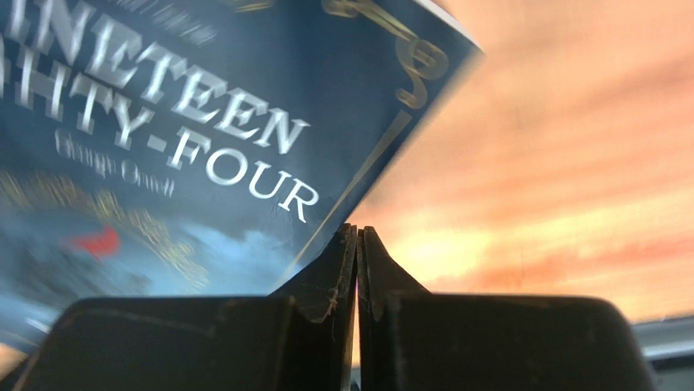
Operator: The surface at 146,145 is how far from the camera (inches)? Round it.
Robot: About 5 in.
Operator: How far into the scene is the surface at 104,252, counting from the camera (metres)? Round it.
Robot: About 0.14 m.
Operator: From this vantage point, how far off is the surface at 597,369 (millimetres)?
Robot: About 30 mm.
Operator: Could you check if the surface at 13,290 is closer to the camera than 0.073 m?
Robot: No.
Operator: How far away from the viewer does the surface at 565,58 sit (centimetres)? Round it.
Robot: About 13 cm.
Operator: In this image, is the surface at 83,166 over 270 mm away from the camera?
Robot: No.
